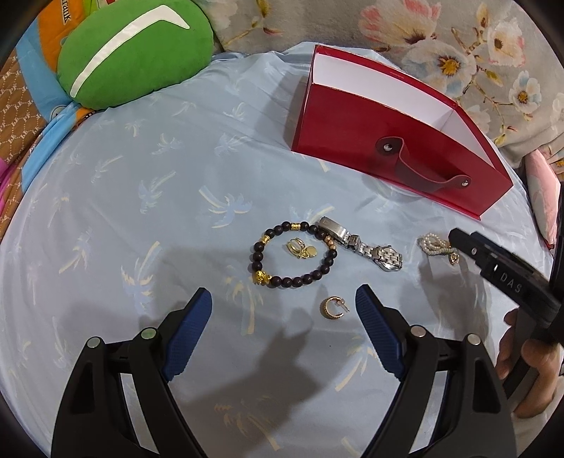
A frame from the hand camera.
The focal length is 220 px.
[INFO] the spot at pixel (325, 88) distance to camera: 16 centimeters
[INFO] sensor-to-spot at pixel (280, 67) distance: 36 centimeters
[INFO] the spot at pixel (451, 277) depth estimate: 18 centimeters
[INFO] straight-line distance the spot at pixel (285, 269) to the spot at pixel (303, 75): 41 centimeters
